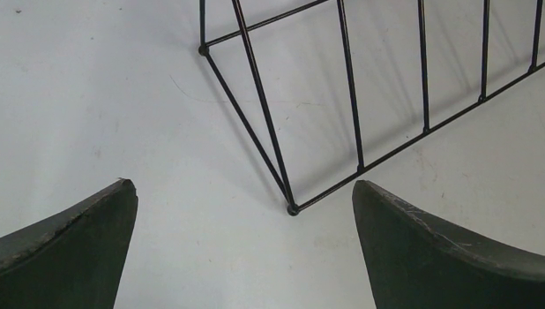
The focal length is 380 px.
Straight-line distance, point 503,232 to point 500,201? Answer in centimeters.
Going straight from point 503,232 to point 500,201 covers 3 cm.
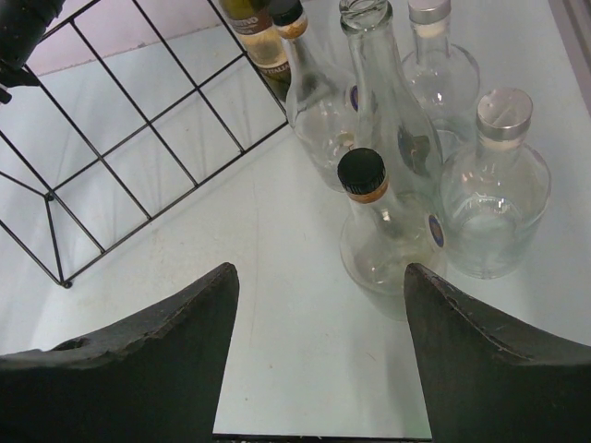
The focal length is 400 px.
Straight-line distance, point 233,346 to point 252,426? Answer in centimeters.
Going straight from point 233,346 to point 252,426 covers 9 cm.
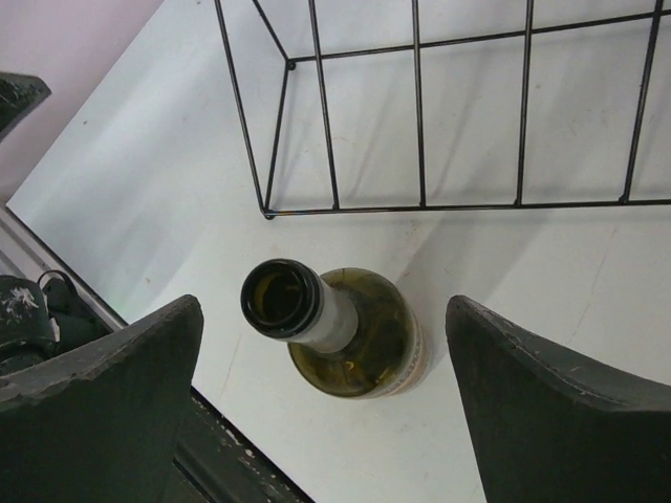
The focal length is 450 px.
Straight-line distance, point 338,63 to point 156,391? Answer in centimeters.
Going straight from point 338,63 to point 156,391 covers 50 cm.
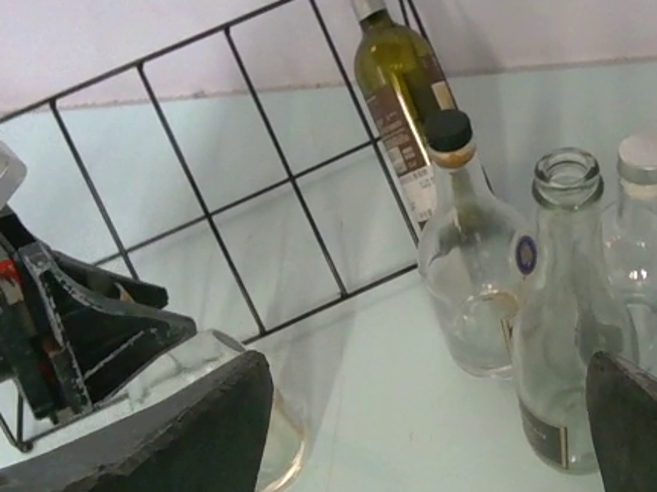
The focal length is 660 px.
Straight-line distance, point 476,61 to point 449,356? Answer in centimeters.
Going straight from point 476,61 to point 449,356 covers 42 cm.
